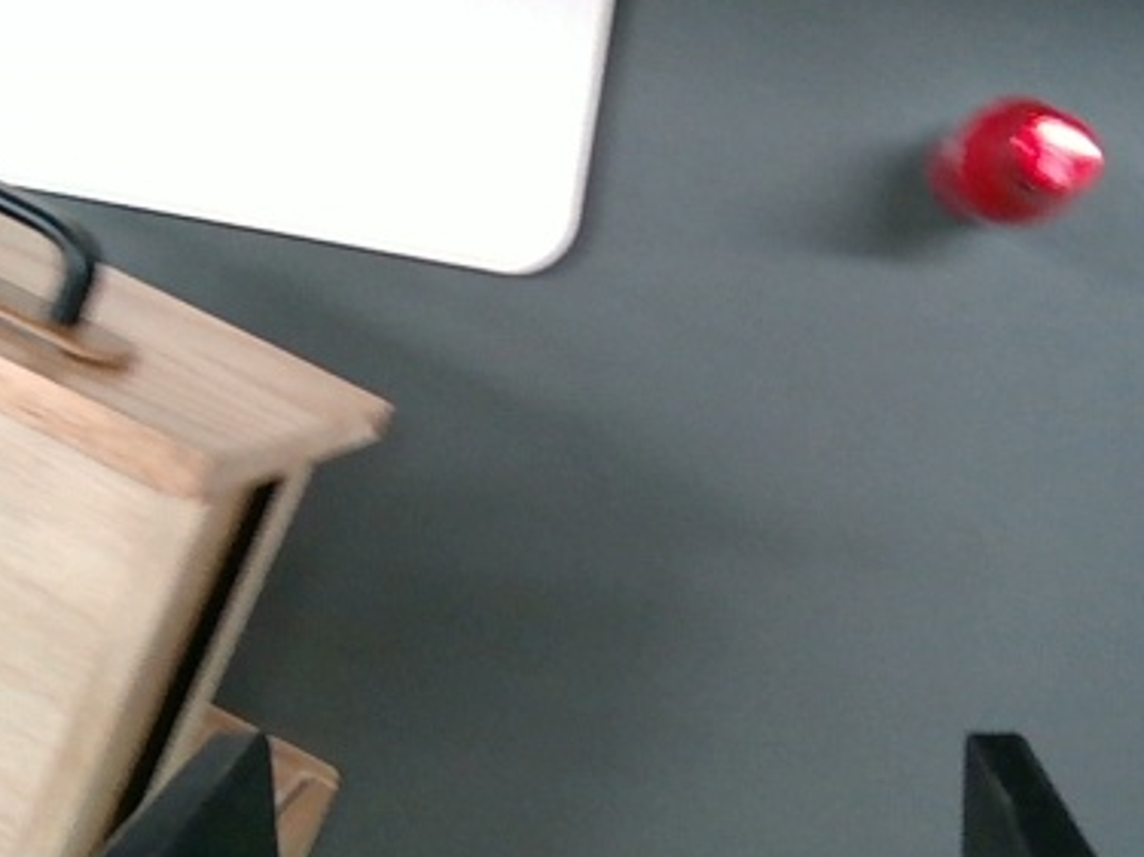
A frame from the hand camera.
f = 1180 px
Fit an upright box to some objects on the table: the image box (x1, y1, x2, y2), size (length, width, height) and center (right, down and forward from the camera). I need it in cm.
1. red ball: [930, 98, 1104, 223]; [4.3, 4.1, 17.8]; [17.4, -10.9, 47.8] cm

